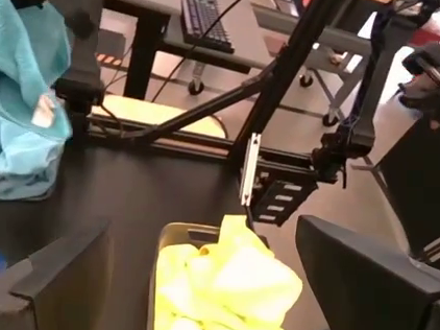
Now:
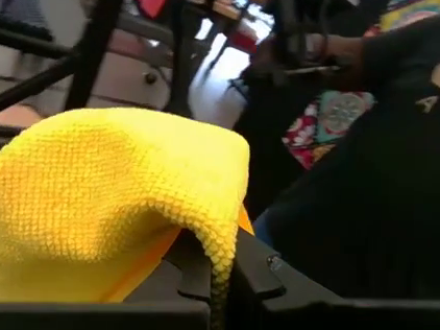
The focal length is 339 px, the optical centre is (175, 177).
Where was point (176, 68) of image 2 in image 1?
[365, 86]
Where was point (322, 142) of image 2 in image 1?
out of view
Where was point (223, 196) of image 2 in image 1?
moved
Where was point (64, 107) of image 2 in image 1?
[248, 120]
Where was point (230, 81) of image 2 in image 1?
[401, 85]
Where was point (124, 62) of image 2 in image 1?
hidden
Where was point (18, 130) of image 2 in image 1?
[202, 136]
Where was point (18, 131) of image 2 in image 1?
[201, 137]
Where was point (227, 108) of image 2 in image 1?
[394, 115]
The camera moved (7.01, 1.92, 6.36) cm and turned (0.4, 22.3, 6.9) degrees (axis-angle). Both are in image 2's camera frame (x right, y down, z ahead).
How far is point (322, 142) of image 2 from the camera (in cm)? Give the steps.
Same point in image 1: out of view, so can't triangulate
Depth ≈ 187.1 cm
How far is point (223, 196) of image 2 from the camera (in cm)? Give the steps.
Same point in image 1: it moved, so can't triangulate
Depth ≈ 9.0 cm
